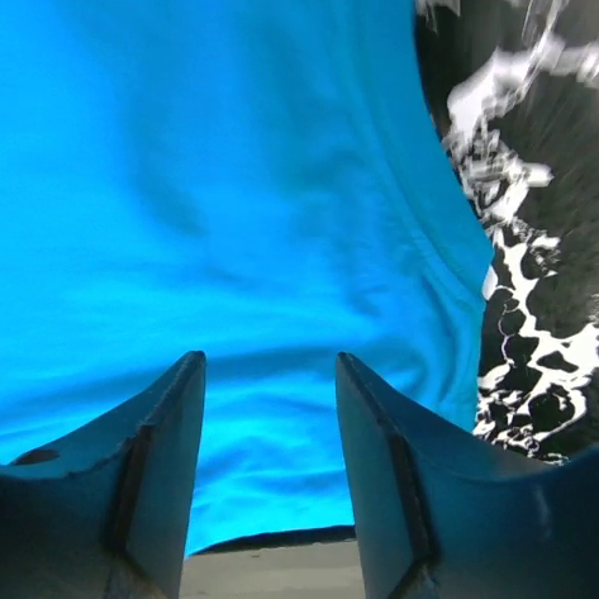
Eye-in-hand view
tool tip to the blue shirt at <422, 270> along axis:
0.04 m
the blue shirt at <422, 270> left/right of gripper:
right
